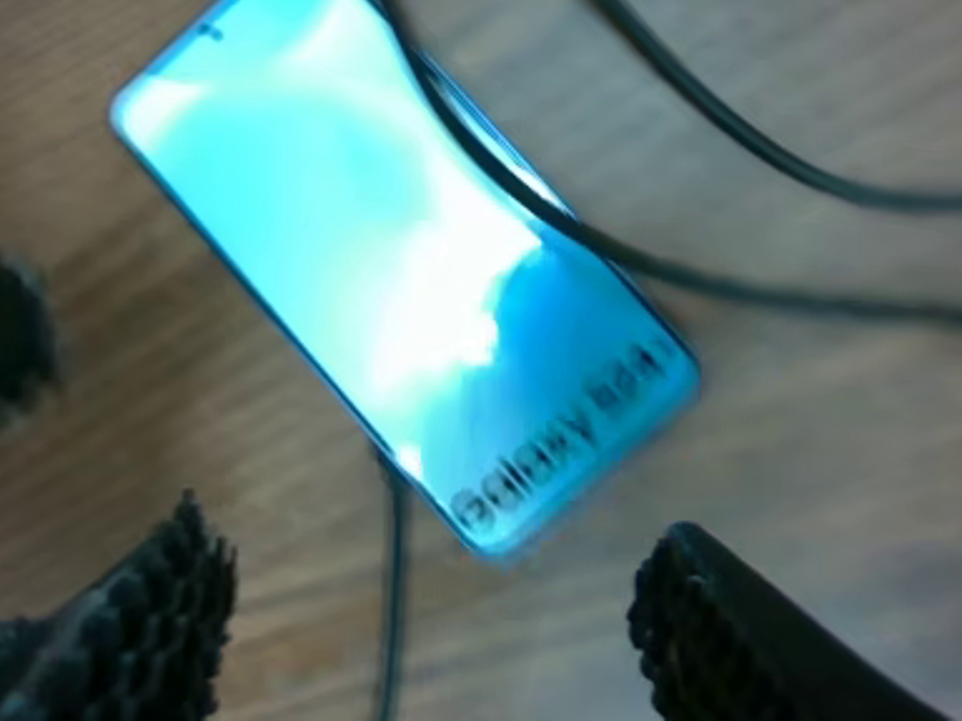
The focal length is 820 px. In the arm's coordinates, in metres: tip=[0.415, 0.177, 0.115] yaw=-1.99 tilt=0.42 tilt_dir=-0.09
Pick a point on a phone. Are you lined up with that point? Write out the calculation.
Phone: pixel (492, 346)
Spot straight below the gripper: (519, 393)
Gap right in the picture ≈ -0.006 m
Gap up in the picture ≈ 0.011 m
Picture right, in the arm's axes = (cos(yaw), sin(yaw)) = (cos(-1.99), sin(-1.99)) = (-0.407, -0.913)
Picture up, in the arm's axes = (-sin(yaw), cos(yaw)) = (0.913, -0.407)
Move = gap right × picture right + gap up × picture up = -0.006 × (-0.407, -0.913) + 0.011 × (0.913, -0.407) = (0.012, 0.001) m
Goal = tip + move = (0.415, 0.177) + (0.012, 0.001) = (0.427, 0.178) m
Distance to move = √(0.012² + 0.001²) = 0.012 m
Lined up (within 0.02 m)? 0.012 < 0.02, so yes
